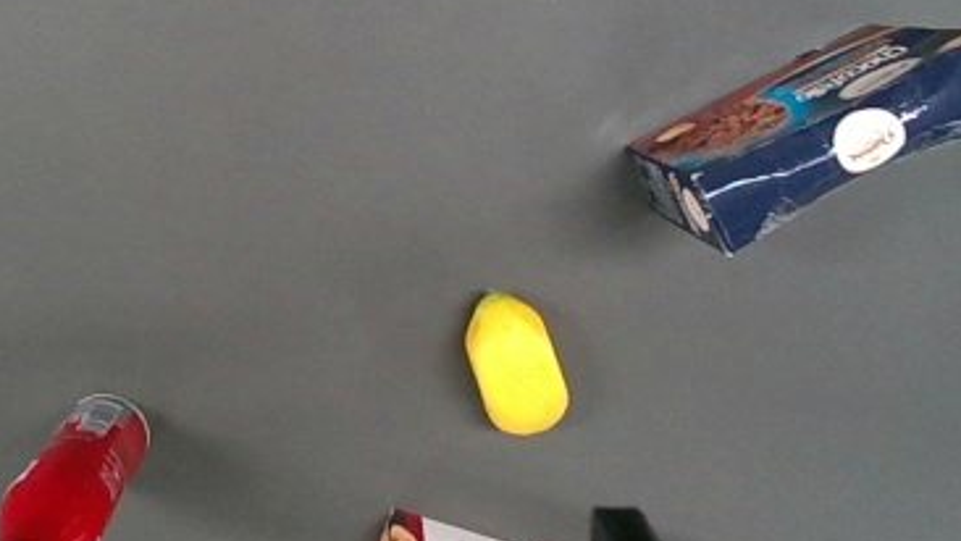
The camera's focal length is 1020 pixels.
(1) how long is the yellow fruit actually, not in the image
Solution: 3.2 in
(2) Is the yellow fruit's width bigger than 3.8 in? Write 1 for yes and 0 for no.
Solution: 0
